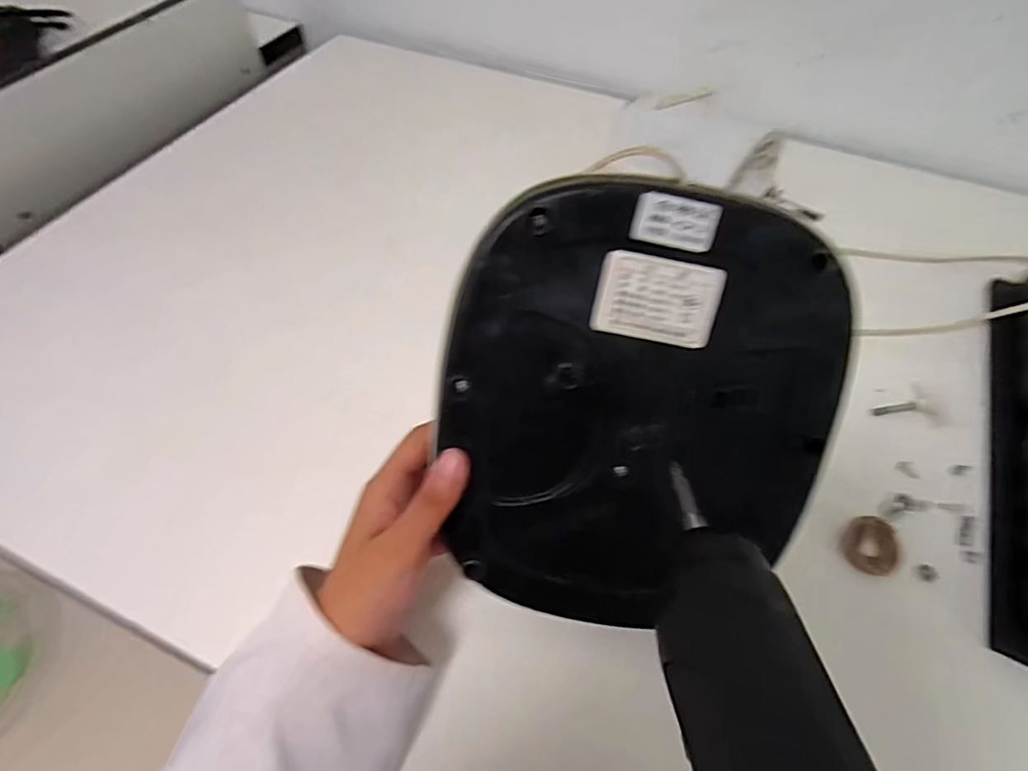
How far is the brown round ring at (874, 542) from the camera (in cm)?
33.1
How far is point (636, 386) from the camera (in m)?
0.241
